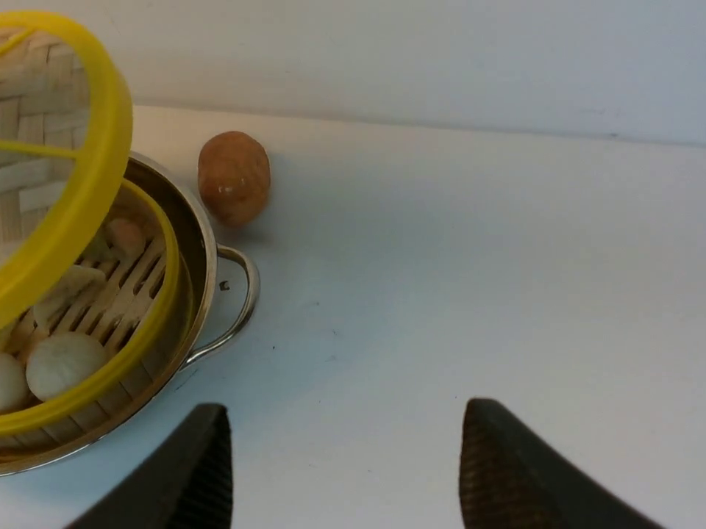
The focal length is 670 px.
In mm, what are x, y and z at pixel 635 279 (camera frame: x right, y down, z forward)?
(231, 13, 560)

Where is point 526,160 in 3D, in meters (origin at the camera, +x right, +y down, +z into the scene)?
(0.161, -0.096, 0.630)

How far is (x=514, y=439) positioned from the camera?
0.10m

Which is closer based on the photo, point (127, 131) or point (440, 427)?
point (127, 131)

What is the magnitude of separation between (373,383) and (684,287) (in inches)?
10.52

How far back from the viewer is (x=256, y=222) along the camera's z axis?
586 mm

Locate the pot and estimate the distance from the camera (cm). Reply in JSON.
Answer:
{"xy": [202, 243], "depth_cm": 48.4}

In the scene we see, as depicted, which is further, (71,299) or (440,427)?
(440,427)

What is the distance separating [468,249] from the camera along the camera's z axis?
57.3cm

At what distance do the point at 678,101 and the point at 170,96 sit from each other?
1.535 feet

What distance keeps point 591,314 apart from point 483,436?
469 mm

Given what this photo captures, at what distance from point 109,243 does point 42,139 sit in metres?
0.14

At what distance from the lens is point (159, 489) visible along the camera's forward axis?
3.32 inches

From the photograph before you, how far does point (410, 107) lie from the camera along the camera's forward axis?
639mm

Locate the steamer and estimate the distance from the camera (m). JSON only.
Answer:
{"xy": [59, 403], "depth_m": 0.398}

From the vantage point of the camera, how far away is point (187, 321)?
461 mm

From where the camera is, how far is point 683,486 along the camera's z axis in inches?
18.38

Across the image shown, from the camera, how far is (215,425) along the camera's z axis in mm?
103

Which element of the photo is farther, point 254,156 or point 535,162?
point 535,162
